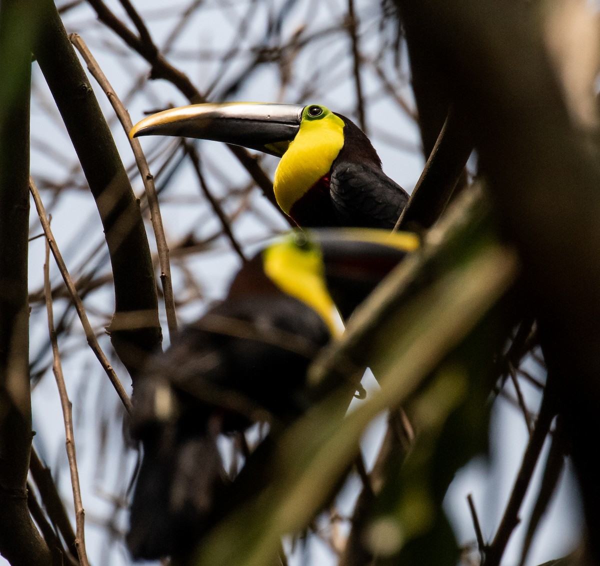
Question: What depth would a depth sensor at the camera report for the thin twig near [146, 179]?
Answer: 92.4 cm

